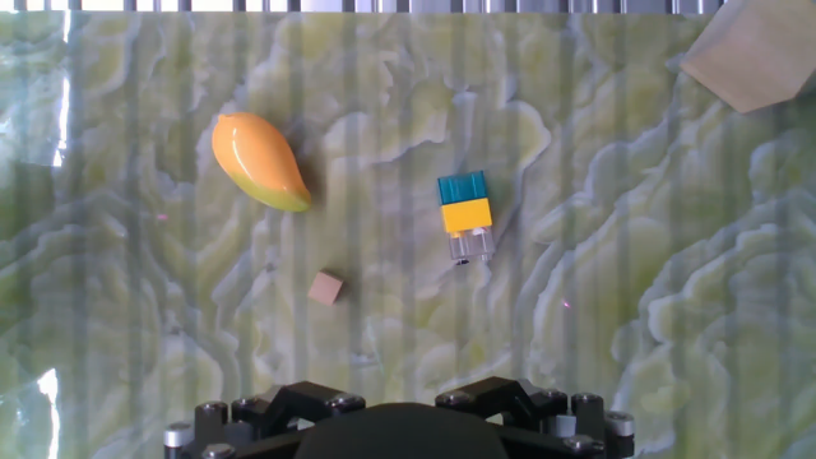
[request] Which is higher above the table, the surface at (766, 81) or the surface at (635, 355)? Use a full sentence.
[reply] The one that's higher is the surface at (766, 81).
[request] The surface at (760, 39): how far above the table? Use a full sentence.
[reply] The surface at (760, 39) is 6.5 centimeters above the table.
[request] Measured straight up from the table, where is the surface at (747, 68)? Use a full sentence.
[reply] Measured up from the table, the surface at (747, 68) is at 5.1 centimeters.
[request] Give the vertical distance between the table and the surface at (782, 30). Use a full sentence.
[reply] Measured up from the table, the surface at (782, 30) is at 6.6 centimeters.
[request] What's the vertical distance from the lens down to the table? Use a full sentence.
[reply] The lens's height over the table is 42.4 centimeters.
